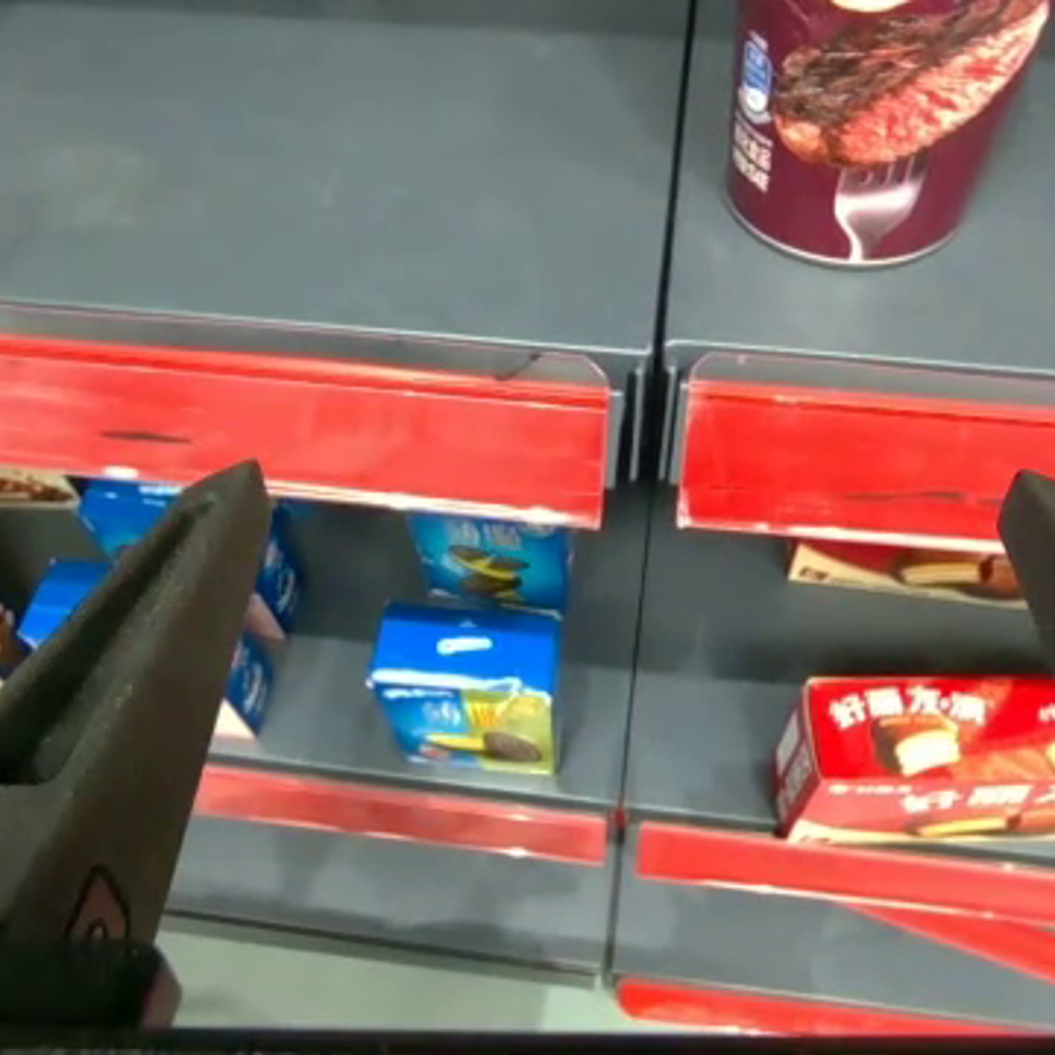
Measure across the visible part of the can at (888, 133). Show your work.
Real span ≈ 6.8 cm
Edges: (731, 133), (994, 133)
Apparent span = 994 - 731 = 263 px
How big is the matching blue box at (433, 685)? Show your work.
Real span ≈ 9.8 cm
Edges: (369, 682), (551, 693)
Apparent span = √((551 - 369)² + (693 - 682)²) = 182 px
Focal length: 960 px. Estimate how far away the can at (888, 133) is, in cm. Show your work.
Depth = focal length × real span / apparent span = 960 × 6.8 / 263 = 24.8 cm
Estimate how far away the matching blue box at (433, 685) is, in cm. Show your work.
Depth = focal length × real span / apparent span = 960 × 9.8 / 182 = 51.7 cm
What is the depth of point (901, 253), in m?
0.273
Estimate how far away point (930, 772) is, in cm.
50.4
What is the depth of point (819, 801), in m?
0.522
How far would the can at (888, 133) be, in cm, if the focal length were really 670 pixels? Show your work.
Depth = focal length × real span / apparent span = 670 × 6.8 / 263 = 17.3 cm
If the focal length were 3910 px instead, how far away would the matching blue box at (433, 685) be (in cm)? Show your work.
Depth = focal length × real span / apparent span = 3910 × 9.8 / 182 = 210.5 cm
